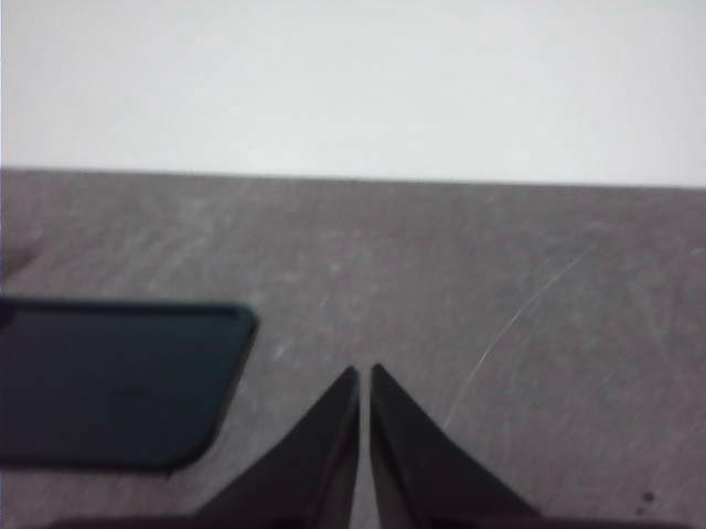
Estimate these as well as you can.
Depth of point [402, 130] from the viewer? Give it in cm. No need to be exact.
approximately 68 cm

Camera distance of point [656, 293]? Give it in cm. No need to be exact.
approximately 45 cm

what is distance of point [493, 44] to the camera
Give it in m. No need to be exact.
approximately 0.62 m

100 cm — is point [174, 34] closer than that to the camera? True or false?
true

